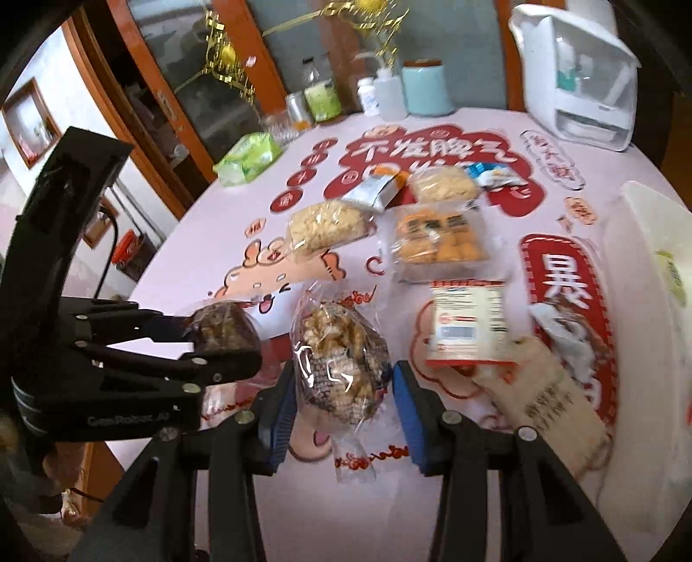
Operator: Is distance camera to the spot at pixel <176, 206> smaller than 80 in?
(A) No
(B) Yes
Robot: B
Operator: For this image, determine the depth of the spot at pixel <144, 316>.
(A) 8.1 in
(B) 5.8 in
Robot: B
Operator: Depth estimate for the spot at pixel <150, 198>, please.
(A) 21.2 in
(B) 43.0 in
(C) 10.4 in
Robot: B
